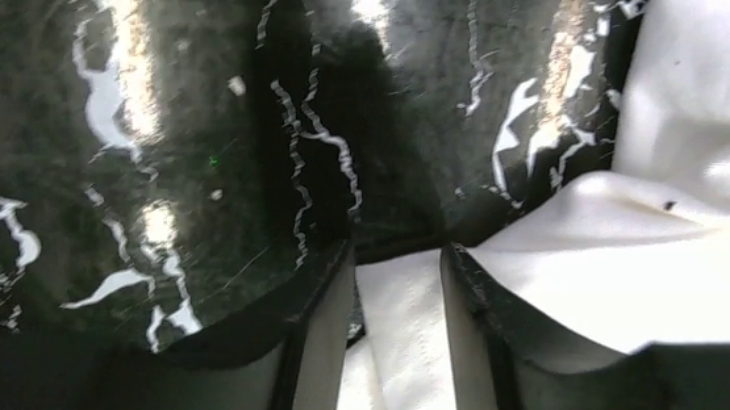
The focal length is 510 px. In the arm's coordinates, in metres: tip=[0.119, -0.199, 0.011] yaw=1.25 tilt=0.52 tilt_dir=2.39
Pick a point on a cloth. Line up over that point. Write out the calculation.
Cloth: pixel (689, 243)
Where the gripper would land: (389, 249)
Offset right in the image ≈ 0.073 m
Offset up in the image ≈ 0.012 m
Image right, in the arm's axes = (cos(yaw), sin(yaw)) = (cos(1.25), sin(1.25)) = (0.315, 0.949)
Image up, in the arm's axes = (-sin(yaw), cos(yaw)) = (-0.949, 0.315)
Move = offset right * image right + offset up * image up = 0.073 * (0.315, 0.949) + 0.012 * (-0.949, 0.315) = (0.012, 0.073) m
Goal = tip + move = (0.119, -0.199) + (0.012, 0.073) = (0.131, -0.126) m
Length of the move = sqrt(0.012^2 + 0.073^2) = 0.074 m
Lined up to begin with (within 0.02 m)? 0.074 >= 0.02, so no
